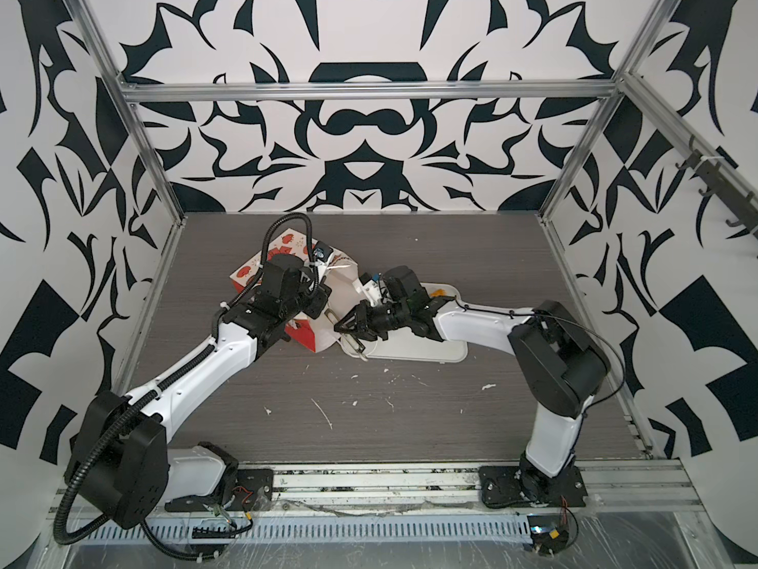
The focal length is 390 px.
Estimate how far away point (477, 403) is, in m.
0.862
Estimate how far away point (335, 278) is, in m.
1.026
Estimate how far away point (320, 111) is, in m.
1.015
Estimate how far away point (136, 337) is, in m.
1.016
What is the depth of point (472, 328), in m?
0.620
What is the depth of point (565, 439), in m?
0.571
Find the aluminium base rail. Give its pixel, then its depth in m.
(660, 488), 0.767 m
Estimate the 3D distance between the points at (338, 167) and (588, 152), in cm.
69.4
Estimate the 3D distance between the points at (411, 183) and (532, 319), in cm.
72.9
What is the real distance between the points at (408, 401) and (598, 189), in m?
0.750
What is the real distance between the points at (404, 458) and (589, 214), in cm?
80.5
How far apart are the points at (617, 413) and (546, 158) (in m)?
0.690
